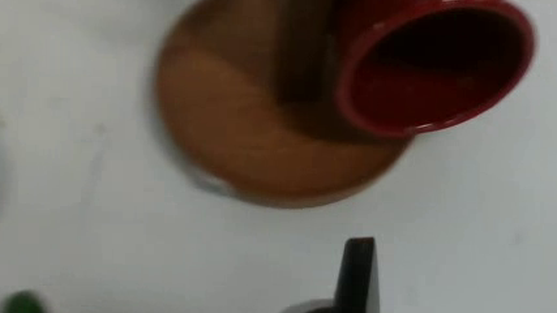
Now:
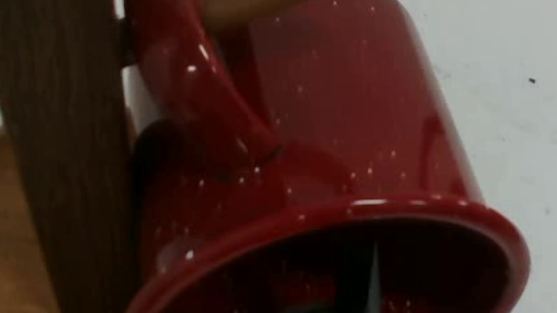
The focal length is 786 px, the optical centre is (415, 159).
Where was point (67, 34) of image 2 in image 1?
out of view
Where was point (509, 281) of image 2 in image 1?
[527, 51]
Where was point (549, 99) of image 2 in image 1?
out of view
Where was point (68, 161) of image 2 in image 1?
out of view
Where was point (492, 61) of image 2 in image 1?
out of view
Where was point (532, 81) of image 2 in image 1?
out of view
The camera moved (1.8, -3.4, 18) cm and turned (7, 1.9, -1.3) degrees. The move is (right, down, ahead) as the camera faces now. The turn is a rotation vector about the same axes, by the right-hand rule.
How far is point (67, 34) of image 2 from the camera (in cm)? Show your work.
In image 1: out of view, so can't triangulate
Depth ≈ 13.7 cm
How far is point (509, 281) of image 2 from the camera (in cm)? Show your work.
In image 1: (527, 51)
Lens distortion: small
Corrected for the turn = (527, 51) rotated by (-7, -1.9, 1.3) degrees = (501, 150)
Shift in y = 150 - 281 = -131 px
Pixels from centre = 150 - 159 = -9 px
Depth = (focal length · move down - pixels from centre · move ahead) / shift = (786 · (-3.4) - (-9) · 18) / (-131) = (-2672.4 - (-162)) / (-131) = -2510.4 / (-131) = 19.2 cm
